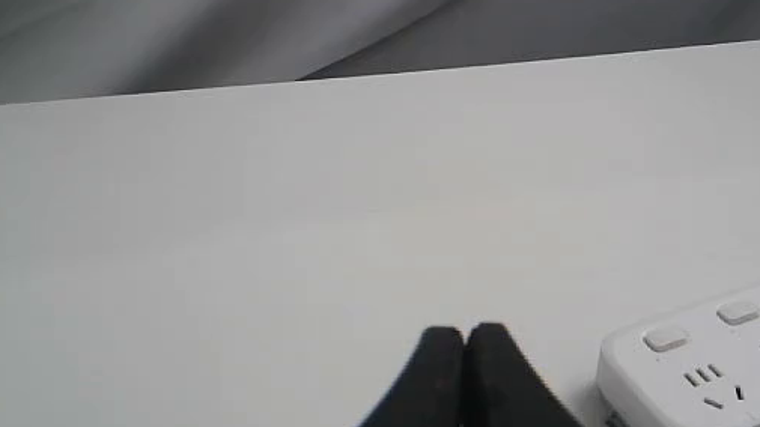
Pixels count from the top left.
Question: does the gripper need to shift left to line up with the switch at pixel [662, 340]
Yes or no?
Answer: no

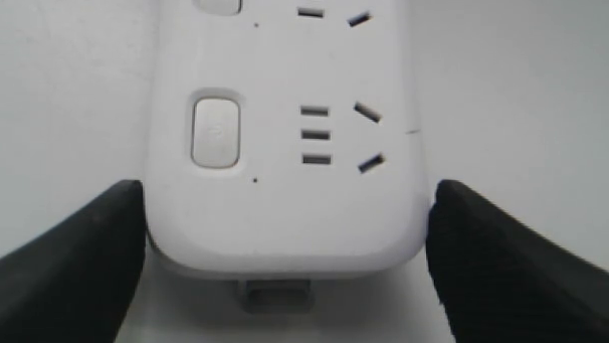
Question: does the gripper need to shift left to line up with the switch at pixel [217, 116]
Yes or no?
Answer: yes

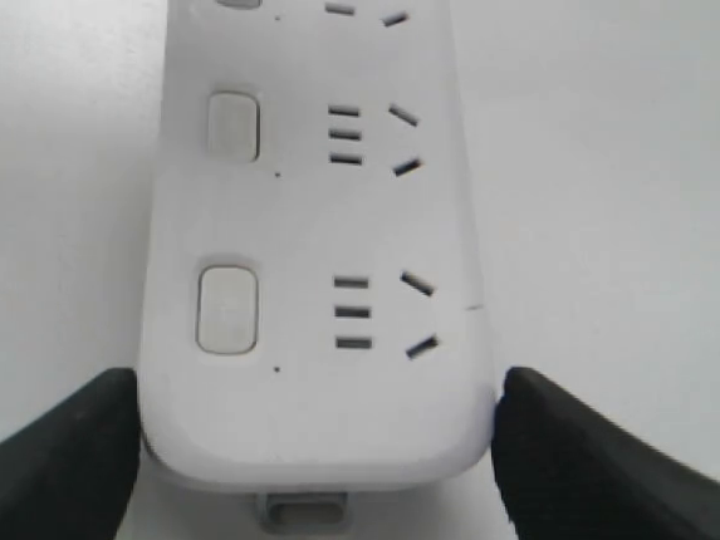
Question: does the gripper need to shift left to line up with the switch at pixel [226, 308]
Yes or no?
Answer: yes

